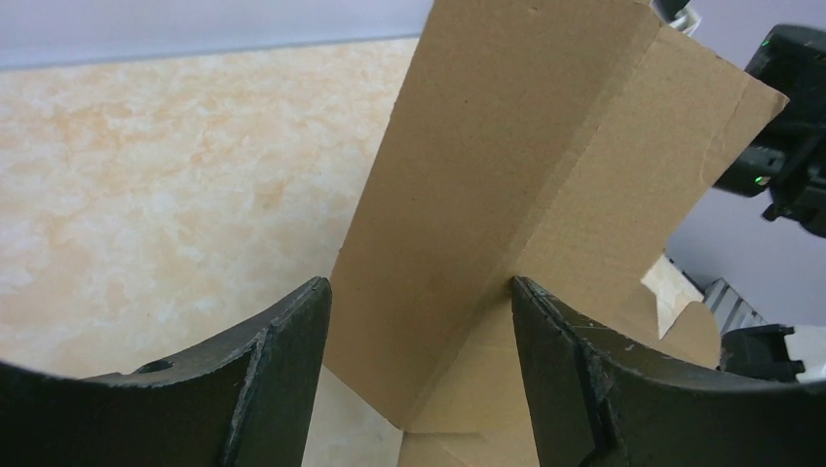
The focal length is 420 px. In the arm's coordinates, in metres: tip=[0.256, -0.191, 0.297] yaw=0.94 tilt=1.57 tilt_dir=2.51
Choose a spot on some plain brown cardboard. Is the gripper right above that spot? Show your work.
Plain brown cardboard: pixel (575, 121)
Where the gripper would land: (394, 327)
Error right in the image ≈ 0.024 m
Error up in the image ≈ 0.023 m
Image right, in the arm's axes = (cos(yaw), sin(yaw)) = (cos(0.94), sin(0.94)) = (0.590, 0.808)
Image up, in the arm's axes = (-sin(yaw), cos(yaw)) = (-0.808, 0.590)
Move = error right × image right + error up × image up = 0.024 × (0.590, 0.808) + 0.023 × (-0.808, 0.590) = (-0.004, 0.033) m
Goal = tip + move = (0.256, -0.191) + (-0.004, 0.033) = (0.252, -0.158) m
Length of the move = √((-0.004)² + 0.033²) = 0.033 m
Lined up (within 0.02 m)? 0.033 ≥ 0.02, so no
